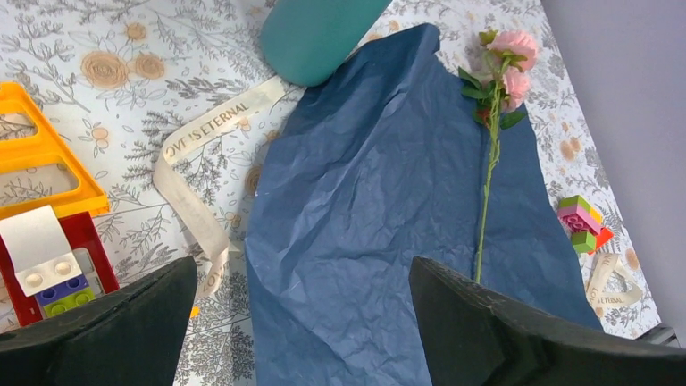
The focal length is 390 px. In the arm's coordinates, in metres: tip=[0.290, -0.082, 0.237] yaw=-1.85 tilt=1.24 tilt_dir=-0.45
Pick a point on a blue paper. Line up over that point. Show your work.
Blue paper: pixel (372, 185)
Spot straight below the gripper: (194, 312)
Gap right in the picture ≈ 0.181 m
Gap up in the picture ≈ 0.148 m
Picture right, in the arm's axes = (cos(yaw), sin(yaw)) = (cos(-1.85), sin(-1.85)) = (-0.276, -0.961)
Picture up, in the arm's axes = (-sin(yaw), cos(yaw)) = (0.961, -0.276)
Move = gap right × picture right + gap up × picture up = 0.181 × (-0.276, -0.961) + 0.148 × (0.961, -0.276) = (0.092, -0.215) m
Target = tip + move = (0.290, -0.082) + (0.092, -0.215) = (0.382, -0.297) m
Distance to move = √(0.092² + (-0.215)²) = 0.234 m
Already lined up (within 0.02 m)? 0.234 ≥ 0.02, so no
